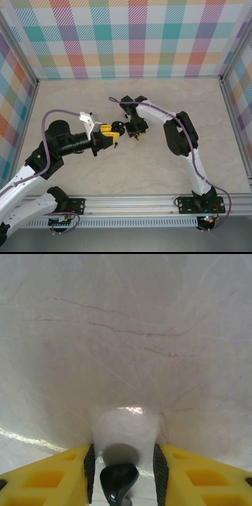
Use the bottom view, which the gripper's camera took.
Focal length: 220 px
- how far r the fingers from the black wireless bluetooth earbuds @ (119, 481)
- 1.0 cm.
